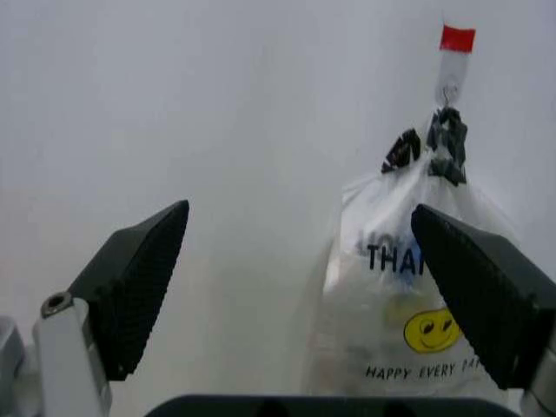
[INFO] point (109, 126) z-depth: 41.1 centimeters.
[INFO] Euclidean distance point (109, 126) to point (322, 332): 40.2 centimeters.
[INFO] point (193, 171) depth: 43.3 centimeters.
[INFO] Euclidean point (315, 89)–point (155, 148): 24.8 centimeters.
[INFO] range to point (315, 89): 41.8 centimeters.
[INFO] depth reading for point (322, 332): 45.6 centimeters.
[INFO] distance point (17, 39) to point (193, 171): 26.3 centimeters.
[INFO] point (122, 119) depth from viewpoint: 41.0 centimeters.
